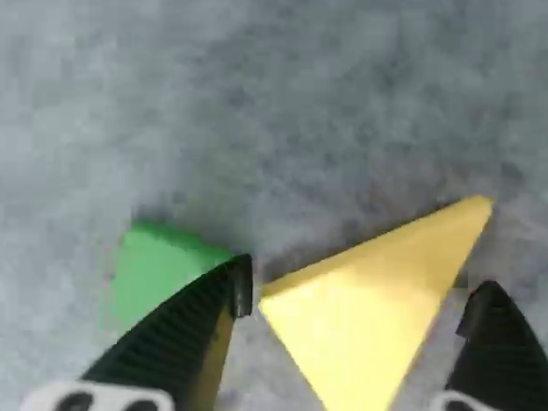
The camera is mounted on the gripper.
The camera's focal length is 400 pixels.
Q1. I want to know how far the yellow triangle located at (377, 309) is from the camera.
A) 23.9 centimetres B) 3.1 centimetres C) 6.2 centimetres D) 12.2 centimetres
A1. D) 12.2 centimetres

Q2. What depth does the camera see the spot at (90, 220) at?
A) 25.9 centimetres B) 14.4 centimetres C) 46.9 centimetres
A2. B) 14.4 centimetres

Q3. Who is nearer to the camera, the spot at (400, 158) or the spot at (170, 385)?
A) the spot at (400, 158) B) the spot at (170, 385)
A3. B) the spot at (170, 385)

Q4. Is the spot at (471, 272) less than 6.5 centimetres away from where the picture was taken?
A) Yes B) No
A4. B) No

